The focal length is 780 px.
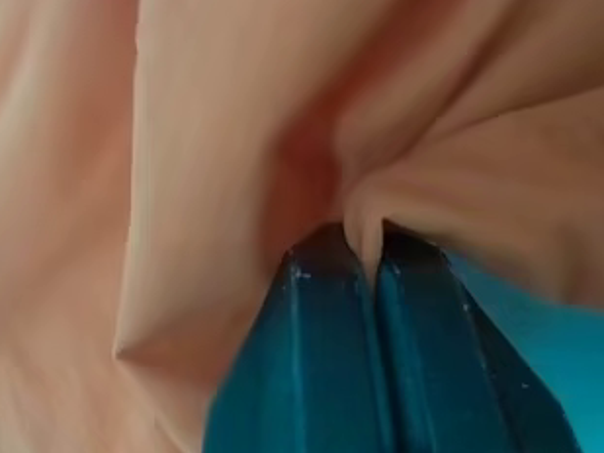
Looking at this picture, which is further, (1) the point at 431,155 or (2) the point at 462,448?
(1) the point at 431,155

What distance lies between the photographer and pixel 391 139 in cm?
8.4

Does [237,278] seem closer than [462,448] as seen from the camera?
No

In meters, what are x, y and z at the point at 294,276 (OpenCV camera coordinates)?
(-0.001, 0.005, 0.076)

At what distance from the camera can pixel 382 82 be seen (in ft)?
0.271

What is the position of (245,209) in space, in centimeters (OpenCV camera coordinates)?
(-0.6, -0.2, 8.5)

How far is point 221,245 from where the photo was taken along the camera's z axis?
86 mm

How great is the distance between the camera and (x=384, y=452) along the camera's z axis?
0.062 meters

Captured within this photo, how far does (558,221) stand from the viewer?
0.081 meters

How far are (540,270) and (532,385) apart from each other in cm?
1.6

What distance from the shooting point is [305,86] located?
8.2 centimetres

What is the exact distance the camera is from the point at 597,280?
0.082 m

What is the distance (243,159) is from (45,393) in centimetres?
7.2

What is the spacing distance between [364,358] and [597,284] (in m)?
0.030

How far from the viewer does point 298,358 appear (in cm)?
6.8

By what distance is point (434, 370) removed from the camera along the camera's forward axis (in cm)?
6.7

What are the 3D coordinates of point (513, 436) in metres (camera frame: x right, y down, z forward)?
(0.017, 0.017, 0.063)

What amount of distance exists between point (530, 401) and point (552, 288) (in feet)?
0.062

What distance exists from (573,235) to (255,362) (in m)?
0.036
